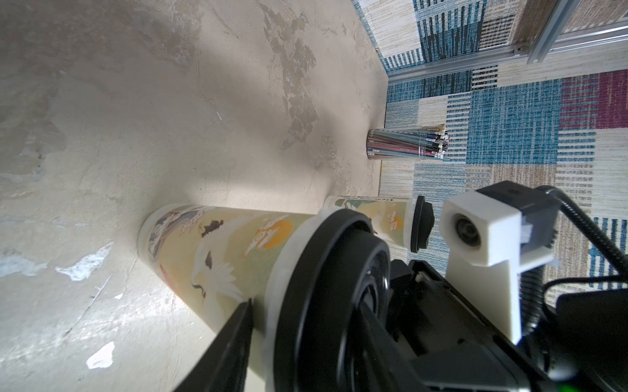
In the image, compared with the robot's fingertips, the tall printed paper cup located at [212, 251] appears higher.
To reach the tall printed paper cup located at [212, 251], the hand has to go left.
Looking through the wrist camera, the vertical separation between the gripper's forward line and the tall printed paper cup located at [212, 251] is 1.3 centimeters up.
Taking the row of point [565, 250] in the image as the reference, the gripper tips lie below it.
